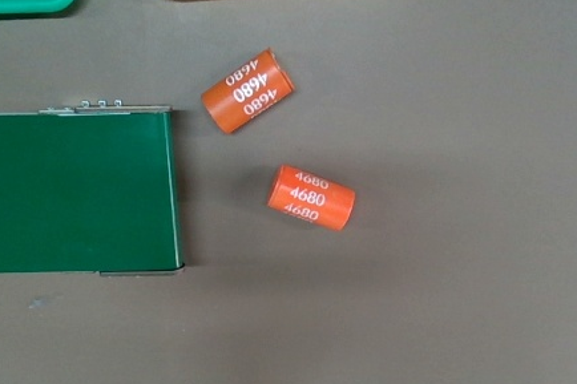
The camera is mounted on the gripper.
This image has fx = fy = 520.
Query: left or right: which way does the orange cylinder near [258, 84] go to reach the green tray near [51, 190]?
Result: Left
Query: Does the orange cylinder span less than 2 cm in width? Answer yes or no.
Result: No
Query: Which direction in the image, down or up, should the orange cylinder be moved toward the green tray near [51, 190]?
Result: Down
